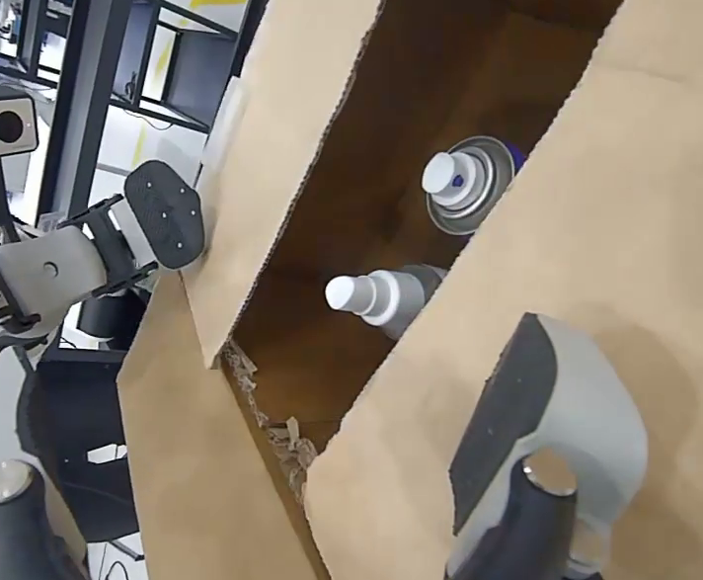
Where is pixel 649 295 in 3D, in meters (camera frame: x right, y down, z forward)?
(0.067, 0.002, 0.115)

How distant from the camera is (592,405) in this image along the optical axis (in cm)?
8.7

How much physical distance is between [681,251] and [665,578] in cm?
7.0

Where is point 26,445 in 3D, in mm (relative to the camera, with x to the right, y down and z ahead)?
(-58, 28, 78)

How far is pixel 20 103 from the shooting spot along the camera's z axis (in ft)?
0.847

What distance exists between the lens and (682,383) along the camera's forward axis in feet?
0.355

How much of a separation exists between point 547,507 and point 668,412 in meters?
0.053

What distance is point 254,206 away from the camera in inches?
9.18

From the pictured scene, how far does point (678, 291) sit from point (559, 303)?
27 mm

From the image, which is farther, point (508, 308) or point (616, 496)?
point (508, 308)

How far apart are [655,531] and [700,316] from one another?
47 mm

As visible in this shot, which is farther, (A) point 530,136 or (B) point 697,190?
(A) point 530,136

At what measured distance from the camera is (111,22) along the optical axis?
0.574 metres

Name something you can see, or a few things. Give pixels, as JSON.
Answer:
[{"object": "spray can", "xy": [467, 178]}, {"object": "white bottle", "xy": [372, 293]}]

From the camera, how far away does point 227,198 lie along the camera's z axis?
0.256 metres

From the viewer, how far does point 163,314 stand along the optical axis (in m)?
0.300

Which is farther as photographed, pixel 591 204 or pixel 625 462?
pixel 591 204

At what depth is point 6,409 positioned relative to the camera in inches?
3.33
